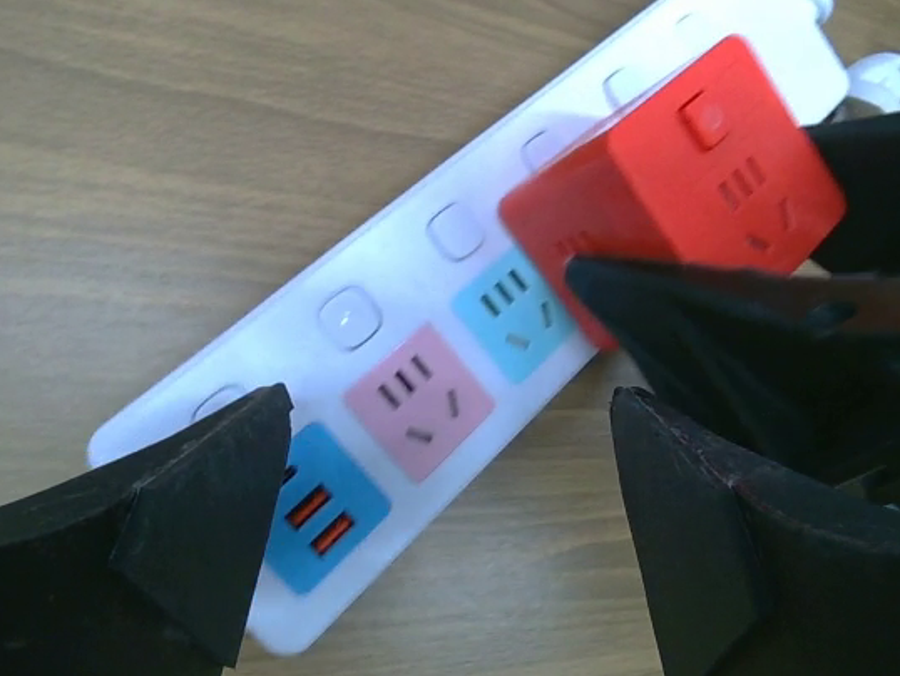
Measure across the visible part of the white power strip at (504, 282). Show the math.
Physical size ≈ 7.5 cm
Edges: (414, 187), (583, 365)
Apparent size = sqrt((583 - 414)^2 + (365 - 187)^2) = 245 px
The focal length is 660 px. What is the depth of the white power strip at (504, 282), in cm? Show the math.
Distance from the camera = focal length * physical size / apparent size = 660 * 7.5 / 245 = 20.2 cm
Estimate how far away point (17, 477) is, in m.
0.173
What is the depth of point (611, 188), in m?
0.154
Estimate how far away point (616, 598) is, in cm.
23.9
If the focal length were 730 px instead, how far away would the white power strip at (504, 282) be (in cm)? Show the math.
Distance from the camera = focal length * physical size / apparent size = 730 * 7.5 / 245 = 22.3 cm
